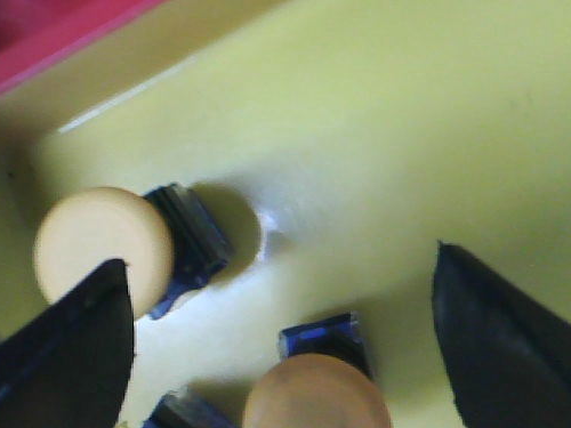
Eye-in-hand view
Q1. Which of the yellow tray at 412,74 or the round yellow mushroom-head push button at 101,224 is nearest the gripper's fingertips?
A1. The round yellow mushroom-head push button

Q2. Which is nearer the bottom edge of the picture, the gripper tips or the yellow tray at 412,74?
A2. The gripper tips

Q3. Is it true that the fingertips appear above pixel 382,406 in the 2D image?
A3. Yes

